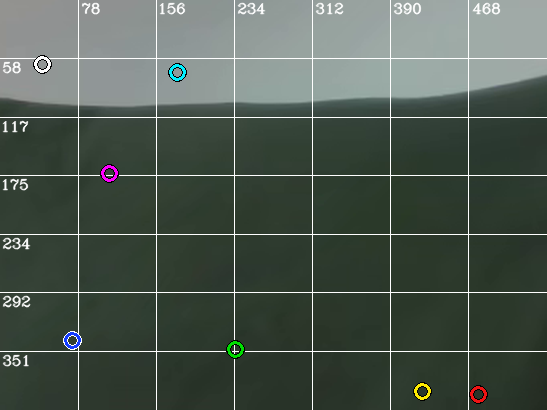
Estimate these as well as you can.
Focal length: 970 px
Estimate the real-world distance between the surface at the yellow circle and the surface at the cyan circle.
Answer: around 10 in
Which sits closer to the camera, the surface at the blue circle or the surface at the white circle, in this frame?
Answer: the surface at the blue circle
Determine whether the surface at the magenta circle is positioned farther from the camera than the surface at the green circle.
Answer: yes
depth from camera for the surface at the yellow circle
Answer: around 11 in
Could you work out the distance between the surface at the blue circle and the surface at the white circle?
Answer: around 10 in
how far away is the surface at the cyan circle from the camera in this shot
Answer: around 19 in
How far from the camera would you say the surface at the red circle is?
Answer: around 10 in
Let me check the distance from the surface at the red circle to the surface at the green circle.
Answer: around 3 in
